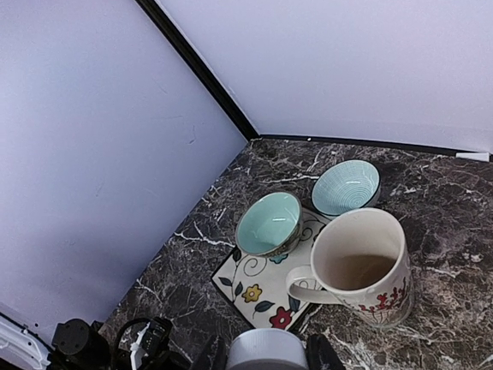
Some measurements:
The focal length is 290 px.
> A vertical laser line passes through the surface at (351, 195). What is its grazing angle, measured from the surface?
78 degrees
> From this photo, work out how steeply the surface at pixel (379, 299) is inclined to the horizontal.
87 degrees
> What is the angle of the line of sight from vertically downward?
59 degrees
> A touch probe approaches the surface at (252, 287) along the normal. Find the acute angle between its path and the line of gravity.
4 degrees
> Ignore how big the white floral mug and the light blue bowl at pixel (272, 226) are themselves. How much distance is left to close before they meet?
0.10m
